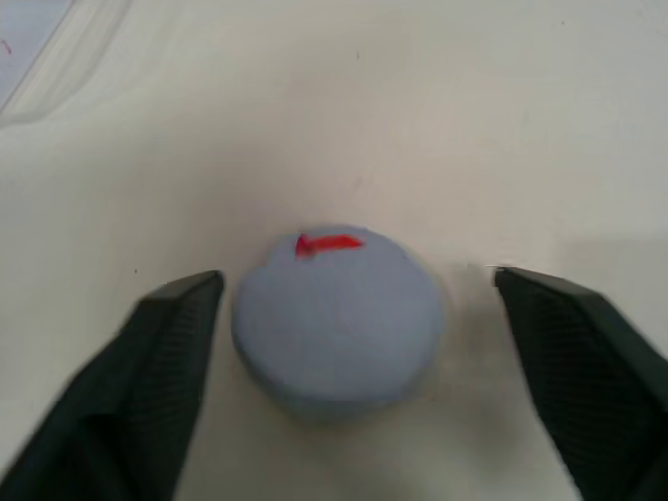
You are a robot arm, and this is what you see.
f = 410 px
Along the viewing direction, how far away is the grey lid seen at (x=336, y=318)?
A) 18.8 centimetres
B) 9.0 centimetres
B) 9.0 centimetres
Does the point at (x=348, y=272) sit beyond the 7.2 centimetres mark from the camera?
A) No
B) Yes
B) Yes
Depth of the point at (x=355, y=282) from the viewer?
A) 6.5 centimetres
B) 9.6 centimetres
B) 9.6 centimetres
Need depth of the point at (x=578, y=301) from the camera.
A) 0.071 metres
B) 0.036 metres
A) 0.071 metres
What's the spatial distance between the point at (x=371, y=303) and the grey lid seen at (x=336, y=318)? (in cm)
0.9 centimetres
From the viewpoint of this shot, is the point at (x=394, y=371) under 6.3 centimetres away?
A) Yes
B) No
B) No
